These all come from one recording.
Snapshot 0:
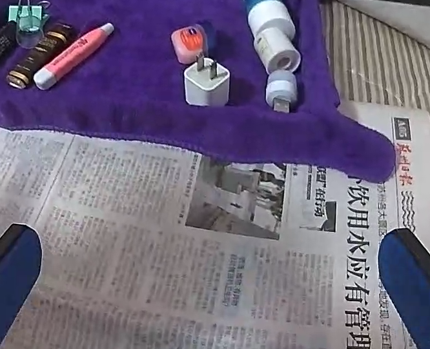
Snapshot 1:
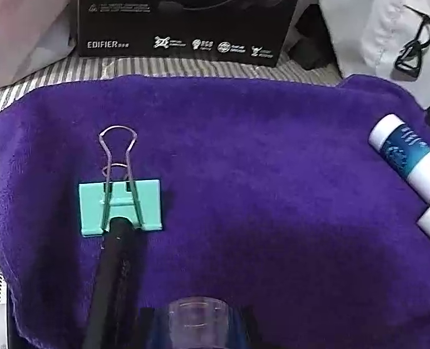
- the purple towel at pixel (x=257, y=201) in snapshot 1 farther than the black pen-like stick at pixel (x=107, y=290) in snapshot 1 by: 77 mm.
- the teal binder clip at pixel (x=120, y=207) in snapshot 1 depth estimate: 165 mm.
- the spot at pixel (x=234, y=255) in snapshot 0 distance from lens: 242 mm.
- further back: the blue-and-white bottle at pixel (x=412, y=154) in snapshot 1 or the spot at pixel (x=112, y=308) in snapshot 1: The blue-and-white bottle at pixel (x=412, y=154) in snapshot 1.
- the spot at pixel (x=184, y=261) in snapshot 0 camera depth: 239 mm.
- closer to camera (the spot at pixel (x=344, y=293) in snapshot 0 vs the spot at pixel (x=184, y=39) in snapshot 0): The spot at pixel (x=344, y=293) in snapshot 0.
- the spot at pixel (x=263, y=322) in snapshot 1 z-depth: 149 mm.
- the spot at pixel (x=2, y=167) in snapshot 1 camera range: 151 mm.
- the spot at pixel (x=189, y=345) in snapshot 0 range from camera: 209 mm.
